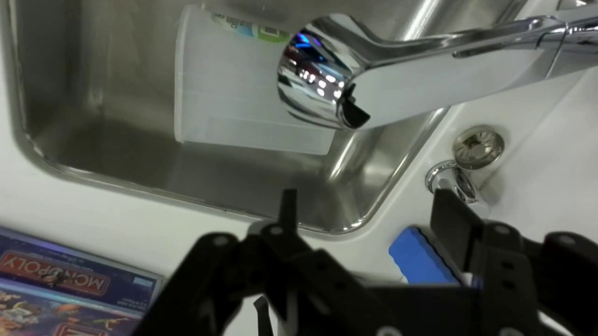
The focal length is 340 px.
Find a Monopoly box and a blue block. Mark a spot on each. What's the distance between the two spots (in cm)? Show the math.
Monopoly box: pixel (69, 276), depth ~ 44.0 cm
Blue block: pixel (418, 257), depth ~ 46.0 cm
Gap across the image ~ 45.5 cm
Depth gap = 46.0 - 44.0 = 2.0 cm
Distance = sqrt(gap across the image**2 + depth gap**2) = sqrt(45.5**2 + 2.0**2) = 45.5 cm
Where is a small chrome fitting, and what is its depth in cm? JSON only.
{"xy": [453, 182], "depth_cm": 40.3}
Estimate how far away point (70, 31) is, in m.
0.394
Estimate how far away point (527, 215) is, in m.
0.395
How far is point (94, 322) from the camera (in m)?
0.450
